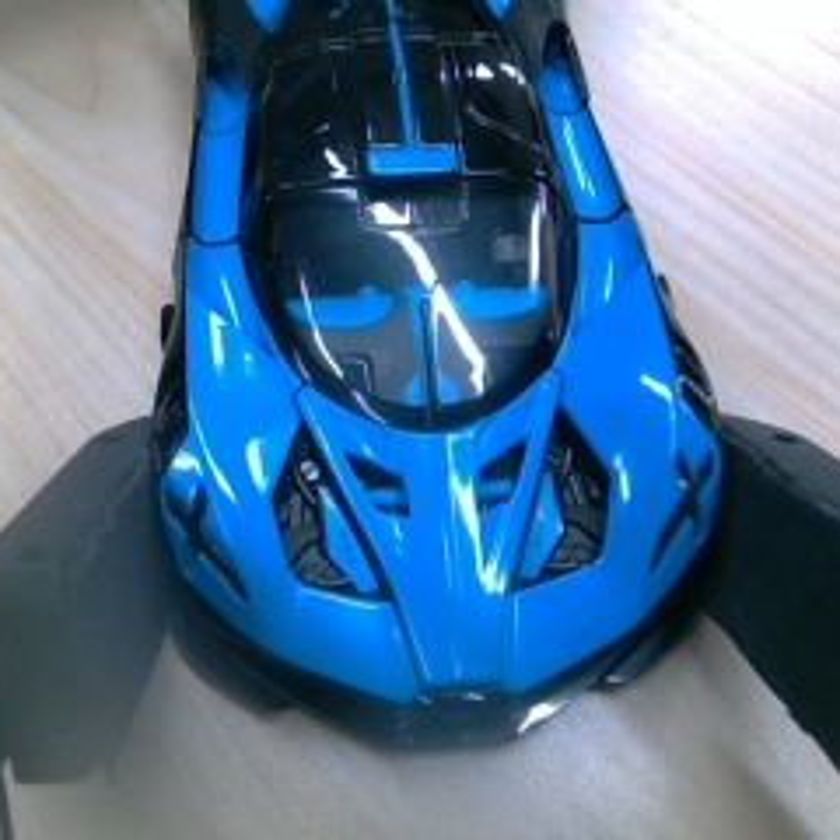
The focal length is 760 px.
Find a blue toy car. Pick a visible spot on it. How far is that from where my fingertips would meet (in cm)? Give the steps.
Where the fingertips would meet: at (429, 463), depth ~ 11.2 cm
Blue toy car: at (439, 449), depth ~ 7.9 cm
Forward = object depth - fingertip depth = 7.9 - 11.2 = -3.3 cm
Right of the fingertips ~ -0.2 cm
Down from the fingertips ~ -0.3 cm
Total distance = sqrt(forward**2 + right**2 + down**2) = sqrt((-3.3)**2 + (-0.2)**2 + (-0.3)**2) = 3.3 cm
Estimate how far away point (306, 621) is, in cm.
8.4
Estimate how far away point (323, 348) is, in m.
0.08
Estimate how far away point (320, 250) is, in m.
0.09
